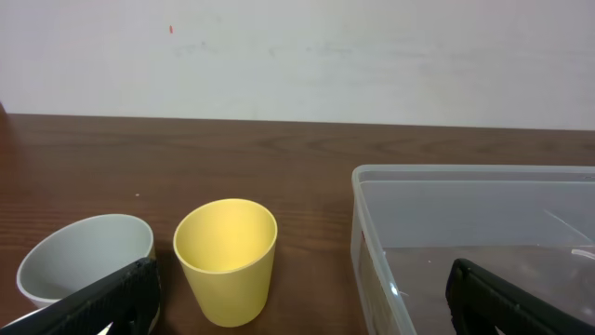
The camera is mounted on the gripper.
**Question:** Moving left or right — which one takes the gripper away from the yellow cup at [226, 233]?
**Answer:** Right.

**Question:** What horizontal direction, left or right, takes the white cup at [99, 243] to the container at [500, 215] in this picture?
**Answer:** Right.

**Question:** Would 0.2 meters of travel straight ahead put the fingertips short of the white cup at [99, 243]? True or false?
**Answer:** False.

